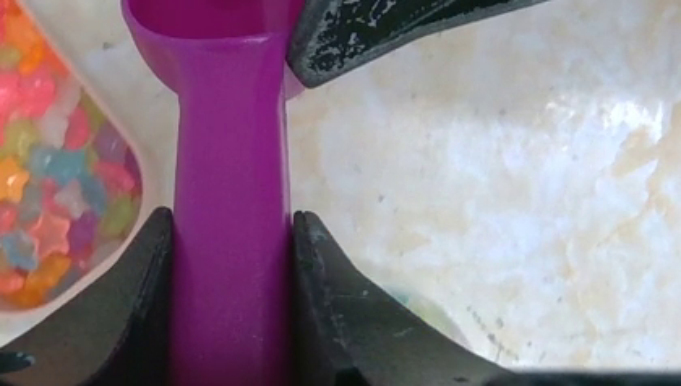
Quick sanity check: the spot at pixel (106, 132) more than 200 mm out from the camera? (Y/N) Y
What is the distance between the camera and the spot at pixel (287, 292) (mm)? Answer in a sentence. Its depth is about 123 mm.
Work out how far the spot at pixel (80, 278) is from the spot at pixel (320, 60). (in mm) Answer in a sentence. I get 200 mm.
Tell me the distance from the viewpoint to the spot at pixel (42, 273). (in mm) Tell me briefly. 303 mm from the camera.
Need the camera-distance difference: the spot at pixel (654, 115) minus the spot at pixel (80, 278). (in mm) Answer in a sentence. That's about 50 mm.
Is the spot at pixel (663, 175) or is the spot at pixel (320, 60) the farther one from the camera? Answer in a sentence. The more distant is the spot at pixel (663, 175).
